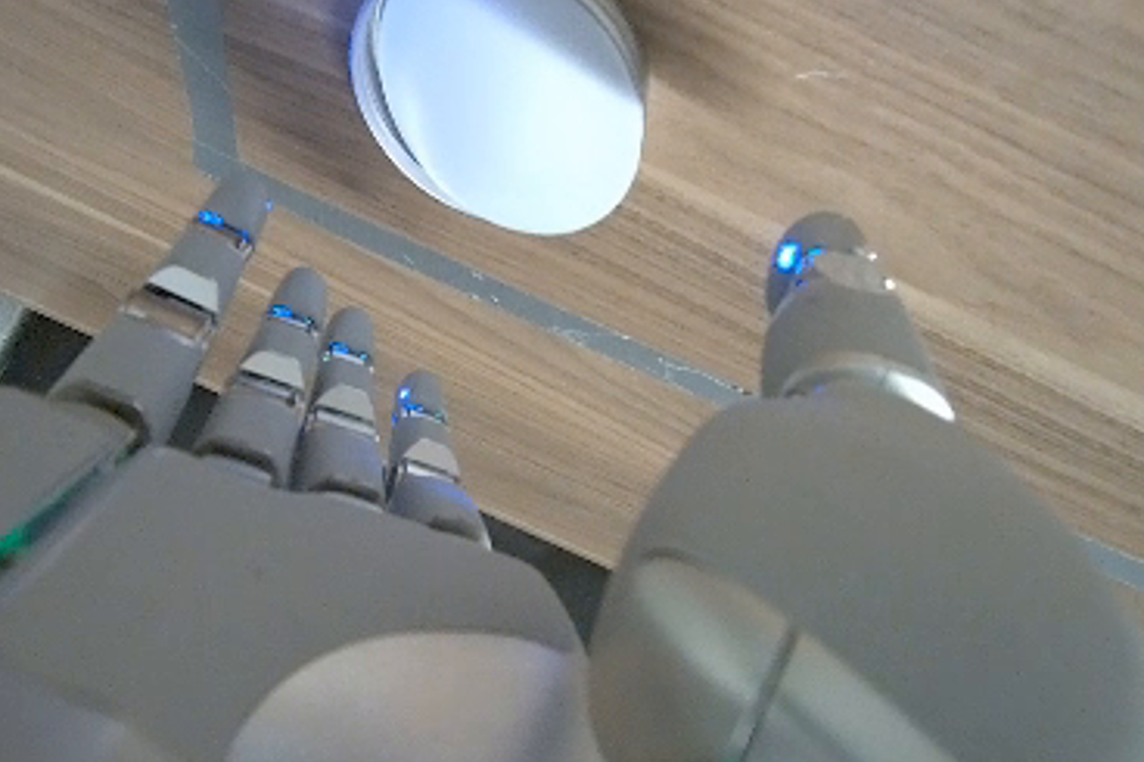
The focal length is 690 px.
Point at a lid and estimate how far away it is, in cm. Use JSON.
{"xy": [498, 82], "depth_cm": 18.2}
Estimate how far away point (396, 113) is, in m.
0.201
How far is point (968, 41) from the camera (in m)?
0.150
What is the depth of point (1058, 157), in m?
0.163
